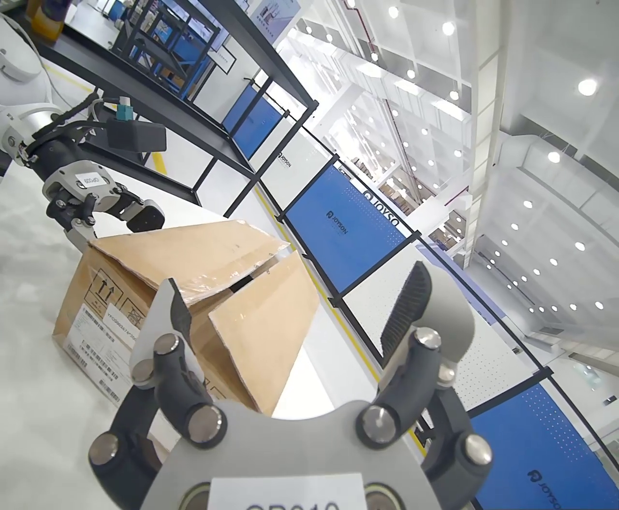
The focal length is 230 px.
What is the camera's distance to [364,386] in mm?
1852

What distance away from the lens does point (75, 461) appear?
0.213 metres

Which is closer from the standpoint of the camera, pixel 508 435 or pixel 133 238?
pixel 133 238

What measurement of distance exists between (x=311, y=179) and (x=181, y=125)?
2565 millimetres

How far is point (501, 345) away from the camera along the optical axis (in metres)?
1.763

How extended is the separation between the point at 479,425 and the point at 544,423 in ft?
1.438

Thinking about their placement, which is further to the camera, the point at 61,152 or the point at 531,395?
the point at 531,395

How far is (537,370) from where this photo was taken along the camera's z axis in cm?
160.1

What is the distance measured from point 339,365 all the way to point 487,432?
1265mm

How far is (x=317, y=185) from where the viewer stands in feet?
10.131

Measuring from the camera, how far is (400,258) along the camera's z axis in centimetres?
236.1

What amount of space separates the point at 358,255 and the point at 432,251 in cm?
75.9

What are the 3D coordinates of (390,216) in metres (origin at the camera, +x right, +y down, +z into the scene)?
(0.937, -0.431, 2.490)

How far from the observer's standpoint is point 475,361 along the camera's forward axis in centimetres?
184.4

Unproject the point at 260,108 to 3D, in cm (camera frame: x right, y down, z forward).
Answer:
(-65.3, -233.0, 355.9)

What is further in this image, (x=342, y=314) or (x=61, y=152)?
(x=342, y=314)

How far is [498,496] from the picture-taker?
155.6 centimetres
